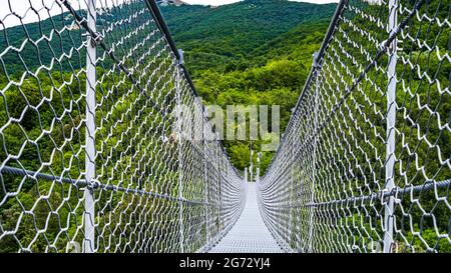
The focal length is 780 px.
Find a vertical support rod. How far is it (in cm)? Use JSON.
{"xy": [314, 152], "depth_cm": 462.0}
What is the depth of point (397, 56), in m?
3.392
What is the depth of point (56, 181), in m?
3.126
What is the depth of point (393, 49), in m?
3.397
